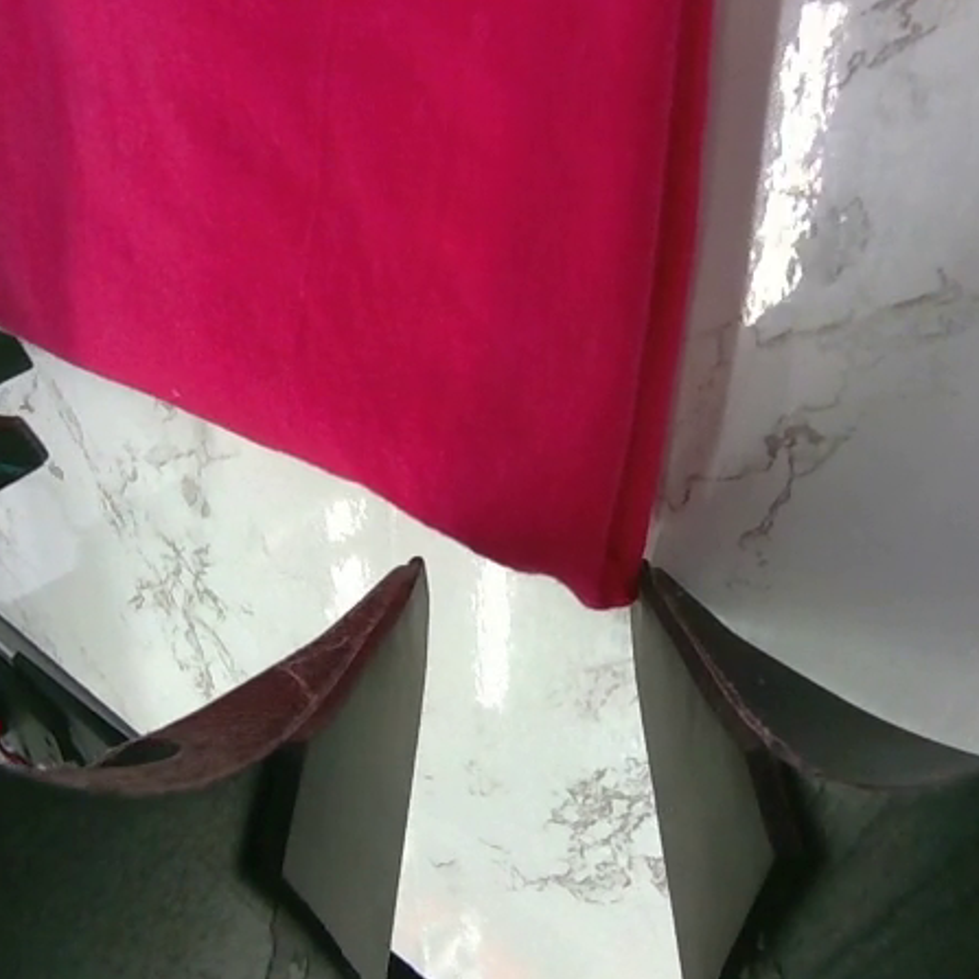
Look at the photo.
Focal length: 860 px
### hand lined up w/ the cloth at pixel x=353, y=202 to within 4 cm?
No

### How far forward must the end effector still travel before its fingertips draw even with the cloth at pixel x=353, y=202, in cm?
4.5 cm

